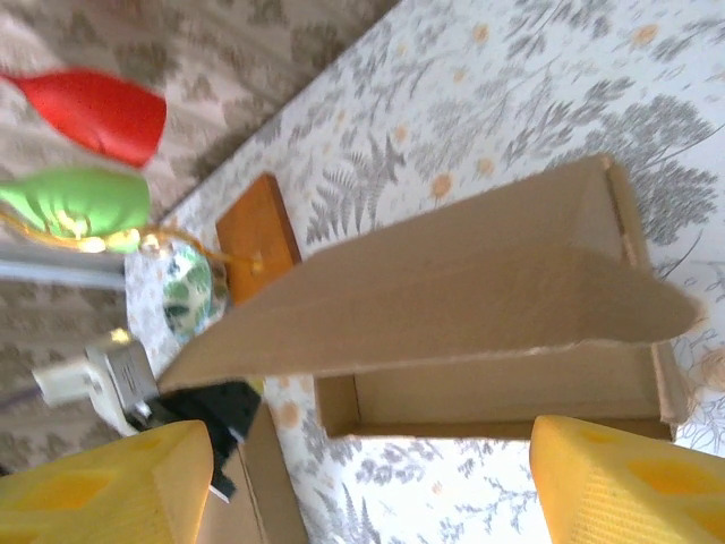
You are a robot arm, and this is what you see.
distance from the box at (500, 391) to point (631, 56)? No need to be exact. (Use "can't see it" if it's out of view.)
274 millimeters

Need to know the nearer one: point (252, 501) or point (615, 448).
point (615, 448)

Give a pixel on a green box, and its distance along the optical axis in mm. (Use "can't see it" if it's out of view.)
can't see it

